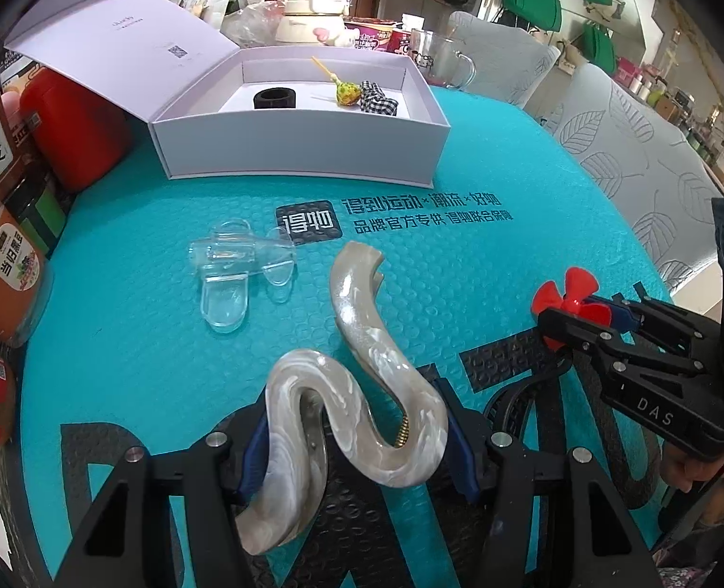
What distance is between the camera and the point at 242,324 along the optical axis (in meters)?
0.141

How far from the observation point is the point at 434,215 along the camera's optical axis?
0.668 ft

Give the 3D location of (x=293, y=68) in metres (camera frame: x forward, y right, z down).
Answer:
(0.292, -0.086, -0.295)

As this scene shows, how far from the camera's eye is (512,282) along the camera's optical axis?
0.181m

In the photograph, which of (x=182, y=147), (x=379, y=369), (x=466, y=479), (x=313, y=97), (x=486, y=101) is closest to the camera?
(x=466, y=479)

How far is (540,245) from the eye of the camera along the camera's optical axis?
207mm

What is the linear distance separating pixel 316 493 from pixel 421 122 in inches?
8.45

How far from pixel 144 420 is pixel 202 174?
0.612ft

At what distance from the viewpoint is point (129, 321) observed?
13.0 centimetres

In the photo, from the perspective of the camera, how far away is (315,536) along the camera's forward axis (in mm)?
92

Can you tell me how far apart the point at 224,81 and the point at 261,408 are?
35.0 centimetres

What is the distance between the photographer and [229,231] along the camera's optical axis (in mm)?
170

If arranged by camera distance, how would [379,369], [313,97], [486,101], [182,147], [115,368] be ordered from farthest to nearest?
[486,101], [313,97], [182,147], [115,368], [379,369]

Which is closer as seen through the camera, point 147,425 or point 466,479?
point 466,479

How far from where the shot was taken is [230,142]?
17.8 centimetres

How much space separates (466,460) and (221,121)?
9.01 inches

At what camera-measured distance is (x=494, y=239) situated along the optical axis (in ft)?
0.656

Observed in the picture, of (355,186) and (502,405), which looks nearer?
(502,405)

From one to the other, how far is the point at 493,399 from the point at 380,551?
0.301 ft

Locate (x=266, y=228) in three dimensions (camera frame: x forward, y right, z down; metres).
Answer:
(0.177, -0.060, -0.042)

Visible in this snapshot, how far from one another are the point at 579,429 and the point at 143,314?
0.271 m

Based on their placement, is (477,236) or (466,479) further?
(477,236)

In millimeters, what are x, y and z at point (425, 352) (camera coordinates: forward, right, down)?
(146, 32, 30)
